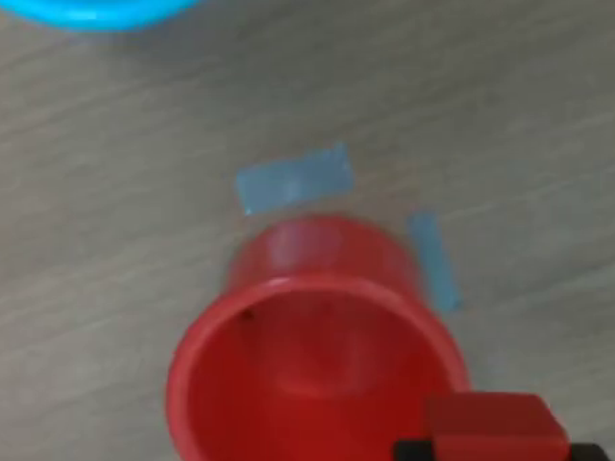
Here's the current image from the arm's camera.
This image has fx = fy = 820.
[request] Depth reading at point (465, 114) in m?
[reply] 0.297
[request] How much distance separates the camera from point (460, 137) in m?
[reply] 0.301
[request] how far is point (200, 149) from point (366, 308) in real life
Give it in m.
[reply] 0.089
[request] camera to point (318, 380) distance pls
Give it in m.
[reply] 0.331
